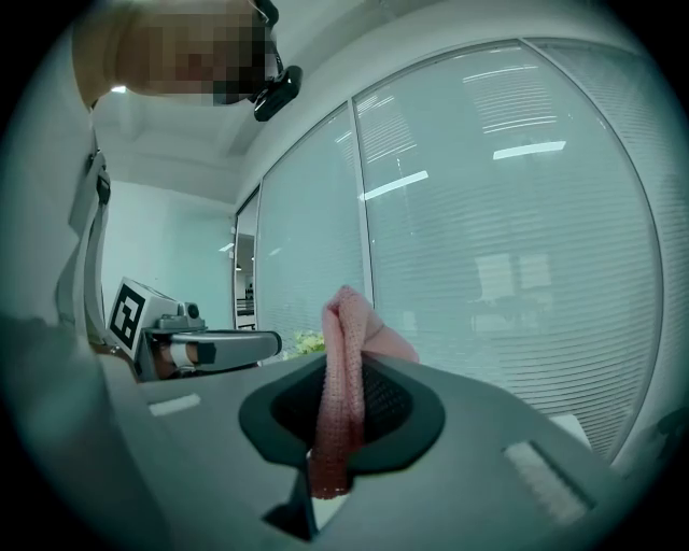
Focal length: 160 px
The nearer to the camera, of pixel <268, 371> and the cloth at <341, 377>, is pixel <268, 371>.
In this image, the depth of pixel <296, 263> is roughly 90.5 cm.
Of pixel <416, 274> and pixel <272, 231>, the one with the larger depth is pixel <272, 231>.
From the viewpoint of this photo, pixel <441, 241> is 45.7 cm away.
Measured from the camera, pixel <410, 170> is 53.0 cm away.
